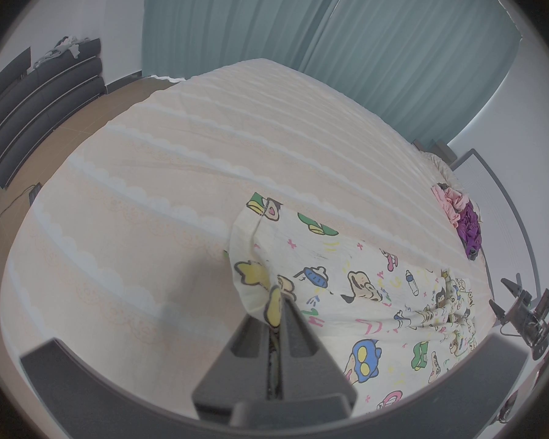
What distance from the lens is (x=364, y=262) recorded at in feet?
0.524

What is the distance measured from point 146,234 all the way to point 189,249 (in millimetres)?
40

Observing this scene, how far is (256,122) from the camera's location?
0.245 meters

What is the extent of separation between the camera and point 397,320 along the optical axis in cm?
12.8

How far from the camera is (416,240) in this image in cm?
24.7

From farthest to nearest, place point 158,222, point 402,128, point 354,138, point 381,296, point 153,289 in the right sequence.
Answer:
point 402,128
point 354,138
point 381,296
point 158,222
point 153,289

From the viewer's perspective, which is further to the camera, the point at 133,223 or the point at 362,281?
the point at 362,281

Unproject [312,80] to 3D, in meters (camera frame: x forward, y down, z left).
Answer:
(0.708, -0.798, -0.221)

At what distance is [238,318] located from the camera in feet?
0.343

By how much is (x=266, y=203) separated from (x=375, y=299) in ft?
0.501

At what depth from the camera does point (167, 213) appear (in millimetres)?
124

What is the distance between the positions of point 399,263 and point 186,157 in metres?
0.309

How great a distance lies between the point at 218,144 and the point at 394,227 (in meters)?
0.306

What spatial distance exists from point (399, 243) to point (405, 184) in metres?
0.264

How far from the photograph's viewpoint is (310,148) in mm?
256

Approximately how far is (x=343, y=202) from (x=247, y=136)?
16.8 cm

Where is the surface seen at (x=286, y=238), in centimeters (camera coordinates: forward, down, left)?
(14.2, 1.7, -1.1)

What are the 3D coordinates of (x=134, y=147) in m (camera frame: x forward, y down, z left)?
(0.143, -0.087, 0.172)

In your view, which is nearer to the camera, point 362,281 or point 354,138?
point 362,281

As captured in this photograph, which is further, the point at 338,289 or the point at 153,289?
the point at 338,289

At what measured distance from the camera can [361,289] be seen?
0.457 ft

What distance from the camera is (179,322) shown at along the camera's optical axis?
3.51 inches

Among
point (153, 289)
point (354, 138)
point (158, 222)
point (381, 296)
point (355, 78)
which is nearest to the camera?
point (153, 289)
